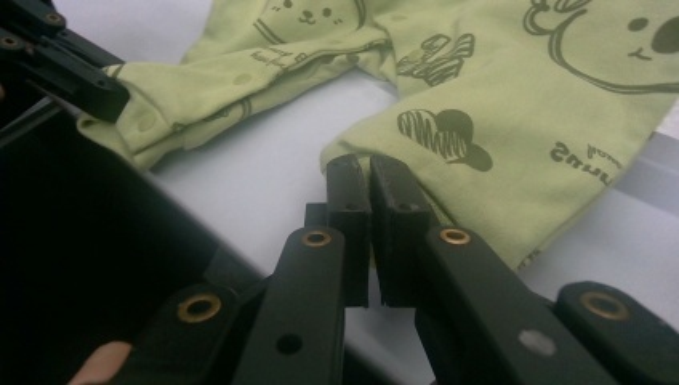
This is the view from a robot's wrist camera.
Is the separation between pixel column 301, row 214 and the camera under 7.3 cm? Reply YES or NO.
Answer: NO.
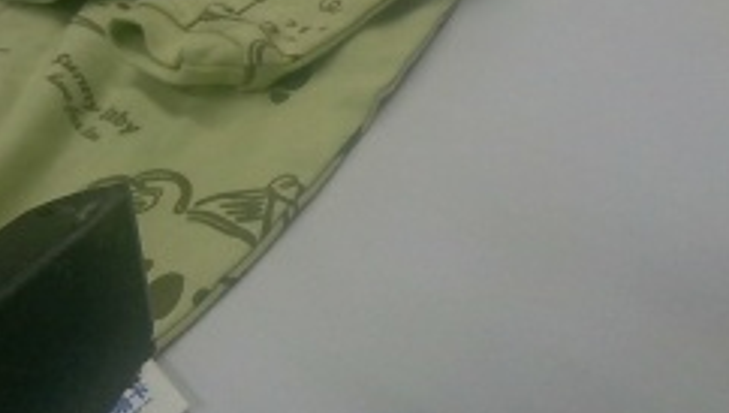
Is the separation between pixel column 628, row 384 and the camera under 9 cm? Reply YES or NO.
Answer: NO.
